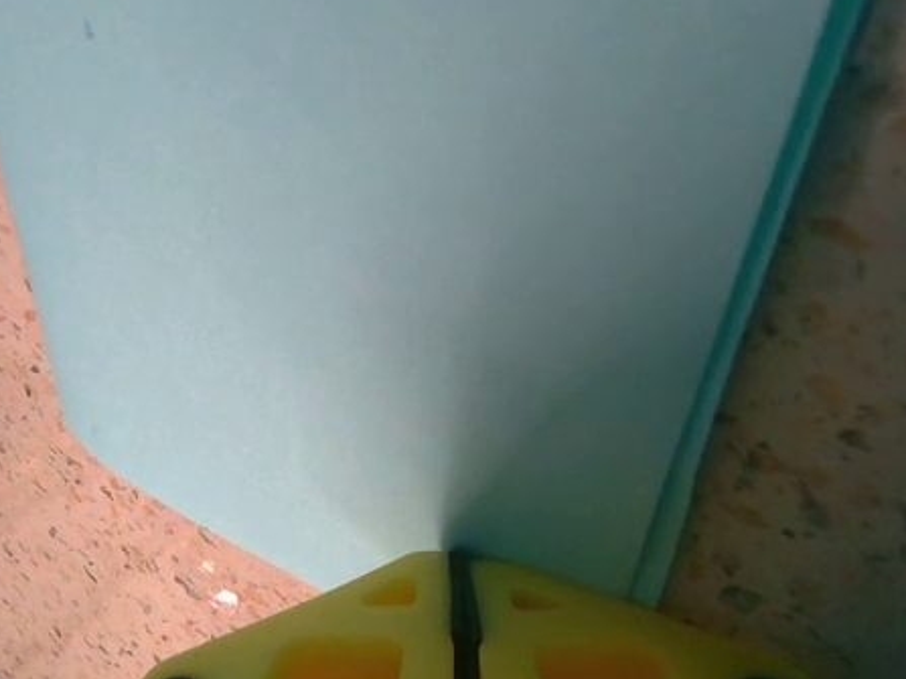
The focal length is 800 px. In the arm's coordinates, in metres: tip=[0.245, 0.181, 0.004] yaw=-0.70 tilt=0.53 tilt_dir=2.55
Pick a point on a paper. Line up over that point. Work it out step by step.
Paper: pixel (416, 151)
Going straight down, the gripper lands at: (471, 590)
Offset right in the picture ≈ -0.005 m
Offset up in the picture ≈ 0.053 m
Picture right, in the arm's axes = (cos(yaw), sin(yaw)) = (cos(-0.70), sin(-0.70)) = (0.765, -0.644)
Picture up, in the arm's axes = (-sin(yaw), cos(yaw)) = (0.644, 0.765)
Move = offset right × picture right + offset up × picture up = -0.005 × (0.765, -0.644) + 0.053 × (0.644, 0.765) = (0.030, 0.044) m
New position = tip + move = (0.245, 0.181) + (0.030, 0.044) = (0.275, 0.225) m
Length of the move = √(0.030² + 0.044²) = 0.053 m
Lined up before moving (within 0.02 m)? 0.053 ≥ 0.02, so no
